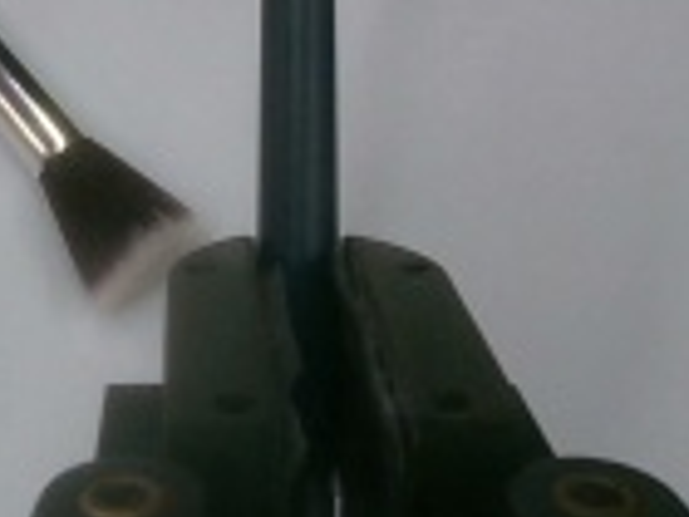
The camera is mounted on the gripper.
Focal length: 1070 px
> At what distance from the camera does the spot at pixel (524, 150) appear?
approx. 25.5 centimeters
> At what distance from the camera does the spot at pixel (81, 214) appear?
approx. 20.7 centimeters
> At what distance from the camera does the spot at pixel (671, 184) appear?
approx. 26.2 centimeters
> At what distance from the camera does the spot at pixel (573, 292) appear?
approx. 24.5 centimeters
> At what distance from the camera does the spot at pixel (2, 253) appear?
approx. 21.1 centimeters
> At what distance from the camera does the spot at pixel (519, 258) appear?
approx. 24.4 centimeters
